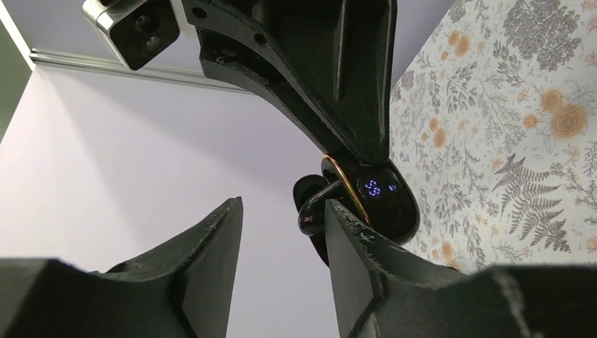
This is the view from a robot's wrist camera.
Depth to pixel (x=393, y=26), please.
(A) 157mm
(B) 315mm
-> (A)
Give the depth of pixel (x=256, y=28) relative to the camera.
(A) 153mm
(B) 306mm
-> (A)
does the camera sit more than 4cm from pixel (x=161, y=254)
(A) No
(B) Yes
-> (B)
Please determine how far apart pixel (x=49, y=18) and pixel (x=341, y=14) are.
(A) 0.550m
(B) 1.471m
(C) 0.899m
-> (C)
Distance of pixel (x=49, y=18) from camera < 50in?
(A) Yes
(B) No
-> (A)
